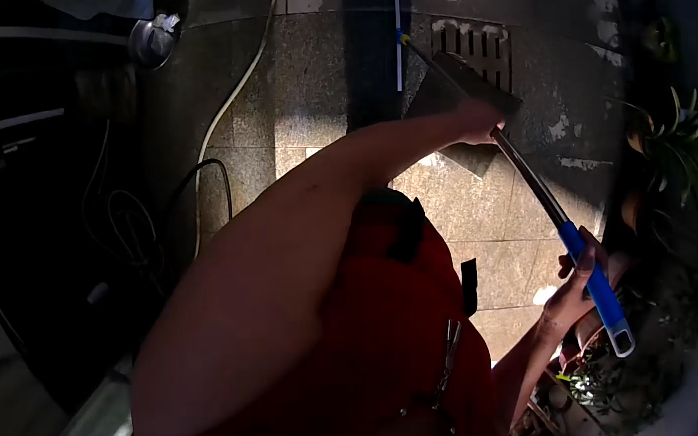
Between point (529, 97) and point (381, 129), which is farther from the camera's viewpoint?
point (529, 97)

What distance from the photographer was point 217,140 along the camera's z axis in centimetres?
132.9

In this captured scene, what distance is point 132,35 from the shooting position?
3.429ft

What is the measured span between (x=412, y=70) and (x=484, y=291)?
1.24m

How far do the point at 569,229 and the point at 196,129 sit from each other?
4.900 ft

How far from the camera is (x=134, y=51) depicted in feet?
3.61

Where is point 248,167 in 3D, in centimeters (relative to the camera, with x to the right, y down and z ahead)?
(-47.0, -23.3, 136.8)

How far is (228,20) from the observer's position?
113.5 cm

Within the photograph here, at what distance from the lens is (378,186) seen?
0.51m

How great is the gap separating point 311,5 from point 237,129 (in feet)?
2.19

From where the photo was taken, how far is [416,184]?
1.38m

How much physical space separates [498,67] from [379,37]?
0.57 metres

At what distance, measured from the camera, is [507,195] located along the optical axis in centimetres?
137.7

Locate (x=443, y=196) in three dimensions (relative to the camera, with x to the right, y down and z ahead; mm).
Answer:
(448, -94, 1398)

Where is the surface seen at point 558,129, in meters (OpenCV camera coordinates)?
(1.056, -0.392, 1.212)

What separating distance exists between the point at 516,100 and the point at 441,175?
0.52m

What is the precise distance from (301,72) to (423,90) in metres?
0.54

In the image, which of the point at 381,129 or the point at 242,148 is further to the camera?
the point at 242,148

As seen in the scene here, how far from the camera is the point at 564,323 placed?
0.931ft

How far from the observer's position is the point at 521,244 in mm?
1480
